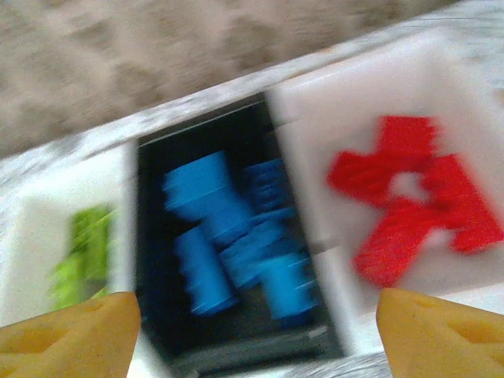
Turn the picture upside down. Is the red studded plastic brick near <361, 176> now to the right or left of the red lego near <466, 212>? right
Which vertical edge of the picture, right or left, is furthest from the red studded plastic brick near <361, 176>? left
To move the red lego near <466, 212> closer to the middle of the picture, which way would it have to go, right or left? left
